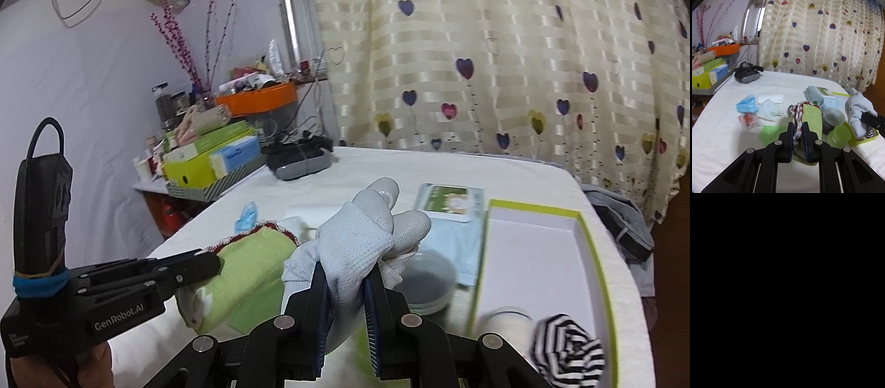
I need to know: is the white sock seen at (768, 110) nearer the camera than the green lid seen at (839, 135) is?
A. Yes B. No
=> B
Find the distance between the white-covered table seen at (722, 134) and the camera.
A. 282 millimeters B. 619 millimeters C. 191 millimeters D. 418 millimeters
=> C
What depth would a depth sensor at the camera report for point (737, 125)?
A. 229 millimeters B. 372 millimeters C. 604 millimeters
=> A
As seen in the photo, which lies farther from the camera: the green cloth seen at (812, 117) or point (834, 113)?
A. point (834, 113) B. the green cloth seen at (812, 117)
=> A
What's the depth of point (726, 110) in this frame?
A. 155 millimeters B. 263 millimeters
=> B
